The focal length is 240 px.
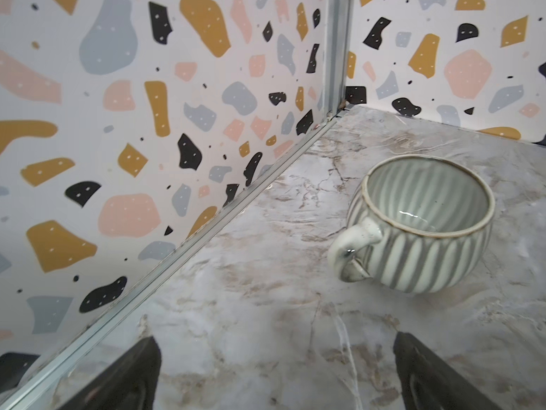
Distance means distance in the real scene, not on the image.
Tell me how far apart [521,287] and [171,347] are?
29.6 centimetres

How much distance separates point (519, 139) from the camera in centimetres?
35.0

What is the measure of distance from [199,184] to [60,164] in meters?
0.141

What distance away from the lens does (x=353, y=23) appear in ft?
1.335

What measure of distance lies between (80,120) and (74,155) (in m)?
0.028

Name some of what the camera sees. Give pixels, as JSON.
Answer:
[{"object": "striped cup", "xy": [420, 228]}]

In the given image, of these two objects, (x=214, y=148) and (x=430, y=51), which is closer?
(x=214, y=148)

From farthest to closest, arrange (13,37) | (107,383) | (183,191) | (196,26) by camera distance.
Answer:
(183,191) > (196,26) > (13,37) > (107,383)

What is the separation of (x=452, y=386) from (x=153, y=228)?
298 mm

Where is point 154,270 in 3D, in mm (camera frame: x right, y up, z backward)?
(-151, -80, -303)

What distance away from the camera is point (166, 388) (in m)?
0.172

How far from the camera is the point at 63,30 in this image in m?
0.183

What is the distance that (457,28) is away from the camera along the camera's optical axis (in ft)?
1.089

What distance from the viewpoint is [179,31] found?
242 mm

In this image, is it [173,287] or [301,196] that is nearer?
[173,287]

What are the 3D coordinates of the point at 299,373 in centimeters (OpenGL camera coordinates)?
(1.9, -11.6, -16.8)

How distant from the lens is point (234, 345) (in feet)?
0.613

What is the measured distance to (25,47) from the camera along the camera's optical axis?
0.171m
